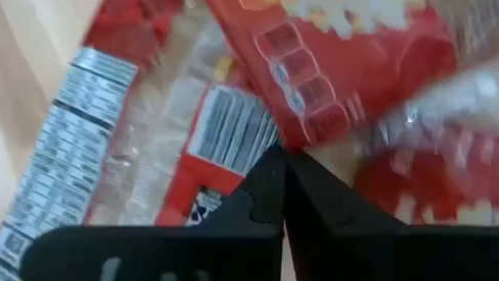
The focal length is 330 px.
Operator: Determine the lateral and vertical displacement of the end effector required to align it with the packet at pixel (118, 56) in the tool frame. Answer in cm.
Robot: Shift 6.2 centimeters to the left and 2.8 centimeters up.
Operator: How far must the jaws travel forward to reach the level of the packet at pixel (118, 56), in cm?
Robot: Estimated 3.2 centimeters.
